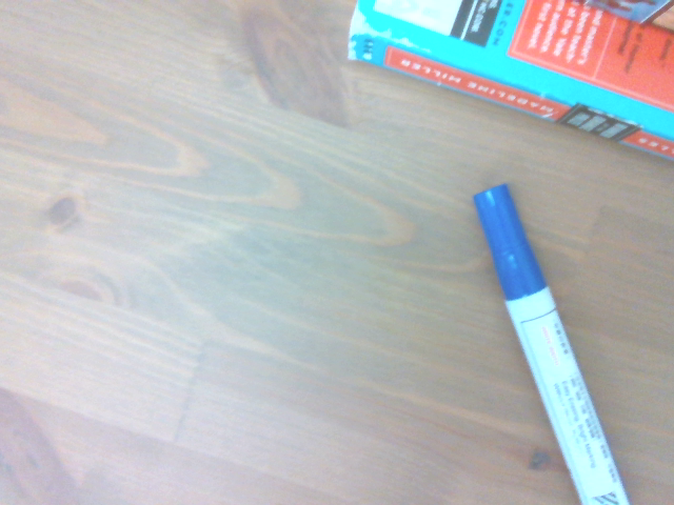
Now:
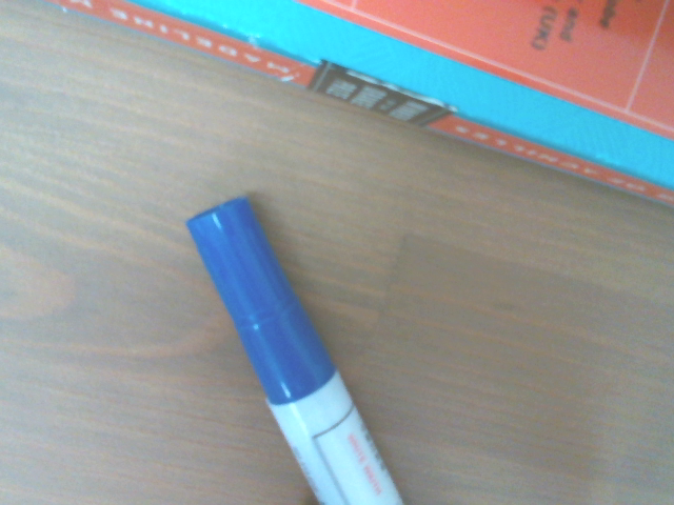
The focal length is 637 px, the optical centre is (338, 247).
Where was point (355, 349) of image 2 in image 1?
[569, 275]
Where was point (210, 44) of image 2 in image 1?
[513, 98]
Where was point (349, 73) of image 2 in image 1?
[589, 109]
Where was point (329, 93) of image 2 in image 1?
[568, 122]
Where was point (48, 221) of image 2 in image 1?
[406, 193]
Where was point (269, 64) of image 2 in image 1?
[542, 107]
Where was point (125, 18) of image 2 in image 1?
[474, 87]
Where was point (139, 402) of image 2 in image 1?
[443, 297]
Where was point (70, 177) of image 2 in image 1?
[419, 169]
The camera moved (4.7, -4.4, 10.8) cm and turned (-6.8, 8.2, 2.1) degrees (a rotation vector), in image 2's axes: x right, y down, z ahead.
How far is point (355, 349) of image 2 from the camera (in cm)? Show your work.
In image 1: (569, 275)
Lens distortion: small
Corrected for the turn = (569, 275) rotated by (6.8, -8.2, -2.1) degrees = (470, 193)
Disparity in y = 193 - 349 = -156 px
Pixels from centre = 193 - 247 = -54 px
Depth = (focal length × move down - pixels from centre × move ahead) / disparity = (637 × (-4.4) - (-54) × 10.8) / (-156) = (-2802.8 - (-583.2)) / (-156) = -2219.6 / (-156) = 14.2 cm
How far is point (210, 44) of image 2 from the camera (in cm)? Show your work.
In image 1: (513, 98)
Lens distortion: small
Corrected for the turn = (513, 98) rotated by (6.8, -8.2, -2.1) degrees = (415, 16)
Disparity in x = 415 - 210 = 205 px
Pixels from centre = 415 - 338 = 77 px
Depth = (focal length × move right - pixels from centre × move ahead) / disparity = (637 × 4.7 - 77 × 10.8) / 205 = (2993.9 - 831.6) / 205 = 2162.3 / 205 = 10.5 cm
